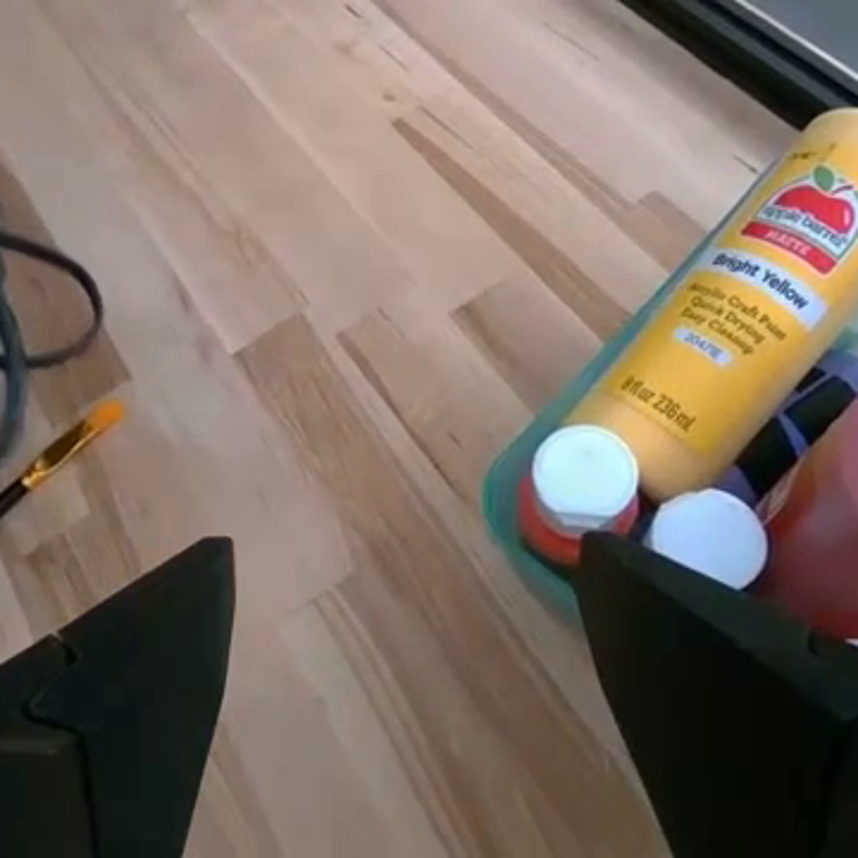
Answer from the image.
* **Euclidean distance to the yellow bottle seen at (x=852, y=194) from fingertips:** 20.5 cm
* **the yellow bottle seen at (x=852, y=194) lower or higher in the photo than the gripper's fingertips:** higher
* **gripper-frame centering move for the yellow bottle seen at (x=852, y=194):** 14.0 cm right; 4.1 cm up
